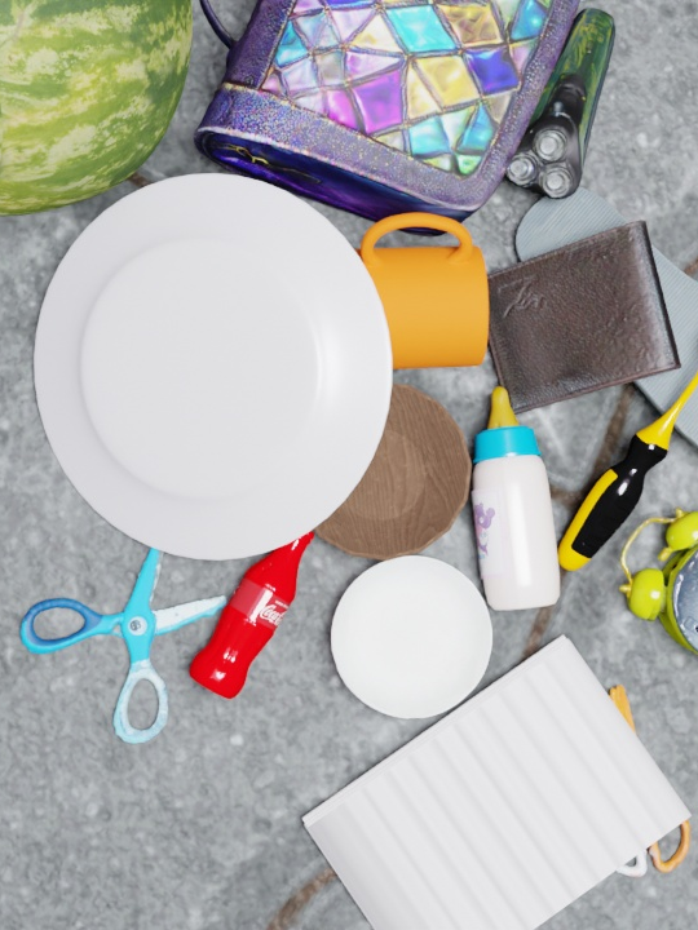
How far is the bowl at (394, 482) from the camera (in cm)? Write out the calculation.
Edges: (438, 402), (355, 555)
Actual size parallel to the image plane ≈ 11.5 cm
Size in pixels = √((438 − 355)² + (555 − 402)²) = 174 px
Focal length ≈ 1190 px
Depth = focal length × actual size / size in pixels = 1190 × 11.5 / 174 = 78.6 cm
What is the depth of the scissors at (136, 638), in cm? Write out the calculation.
Edges: (33, 604), (163, 729)
Actual size parallel to the image plane ≈ 11.7 cm
Size in pixels = √((163 − 33)² + (729 − 604)²) = 180 px
Depth = focal length × actual size / size in pixels = 1190 × 11.7 / 180 = 77.3 cm
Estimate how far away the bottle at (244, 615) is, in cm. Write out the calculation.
Edges: (312, 531), (217, 694)
Actual size parallel to the image plane ≈ 12.1 cm
Size in pixels = √((312 − 217)² + (694 − 531)²) = 189 px
Depth = focal length × actual size / size in pixels = 1190 × 12.1 / 189 = 76.2 cm
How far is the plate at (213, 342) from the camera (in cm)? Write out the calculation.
Edges: (213, 172), (213, 561)
Actual size parallel to the image plane ≈ 24.3 cm
Size in pixels = 561 − 172 = 389 px
Depth = focal length × actual size / size in pixels = 1190 × 24.3 / 389 = 74.3 cm
